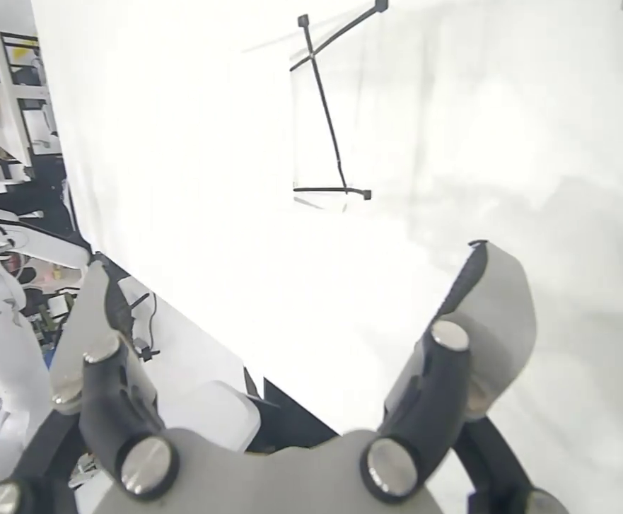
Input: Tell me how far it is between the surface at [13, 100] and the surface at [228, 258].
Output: Approx. 150.8 centimetres.
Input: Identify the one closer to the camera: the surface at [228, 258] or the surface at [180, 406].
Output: The surface at [228, 258].
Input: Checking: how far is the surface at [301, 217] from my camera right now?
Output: Approx. 24.0 centimetres.
